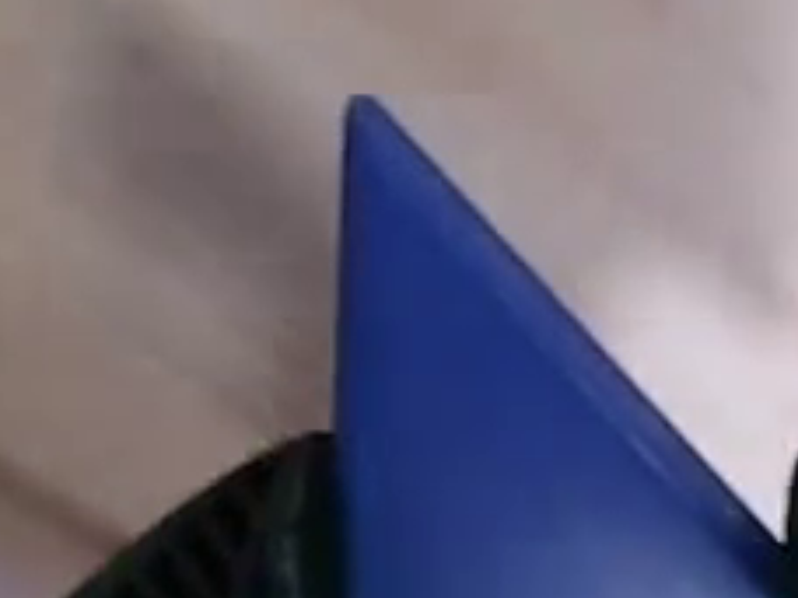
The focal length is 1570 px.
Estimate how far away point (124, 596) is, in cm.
10.9
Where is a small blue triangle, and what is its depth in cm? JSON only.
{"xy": [554, 564], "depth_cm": 12.5}
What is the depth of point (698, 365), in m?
0.148
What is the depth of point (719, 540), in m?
0.125
